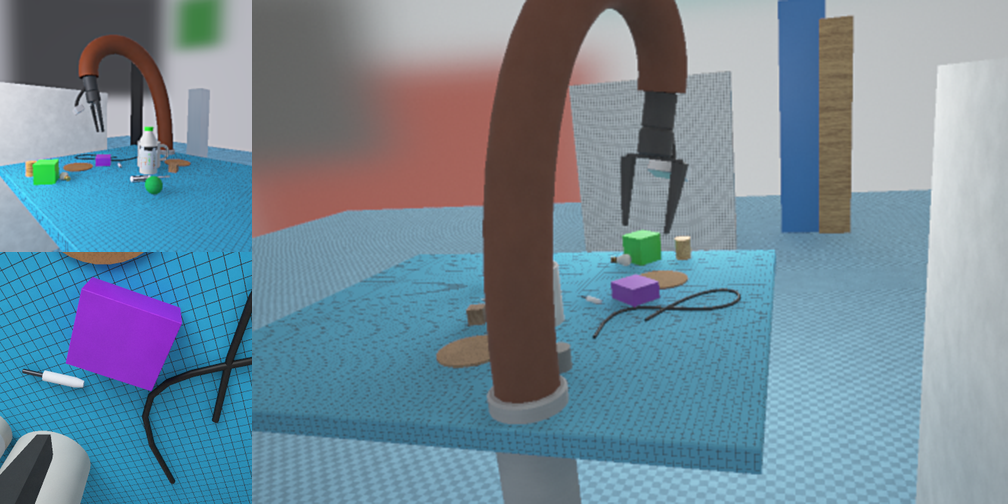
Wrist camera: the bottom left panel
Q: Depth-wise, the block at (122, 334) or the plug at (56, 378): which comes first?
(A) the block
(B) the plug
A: A
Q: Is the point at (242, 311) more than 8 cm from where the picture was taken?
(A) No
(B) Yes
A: B
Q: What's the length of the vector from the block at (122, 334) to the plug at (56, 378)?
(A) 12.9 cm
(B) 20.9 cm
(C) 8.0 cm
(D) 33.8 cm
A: C
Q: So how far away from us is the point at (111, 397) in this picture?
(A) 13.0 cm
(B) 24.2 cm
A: B
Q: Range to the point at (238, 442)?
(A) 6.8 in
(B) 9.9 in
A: B
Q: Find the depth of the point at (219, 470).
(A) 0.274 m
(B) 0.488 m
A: A
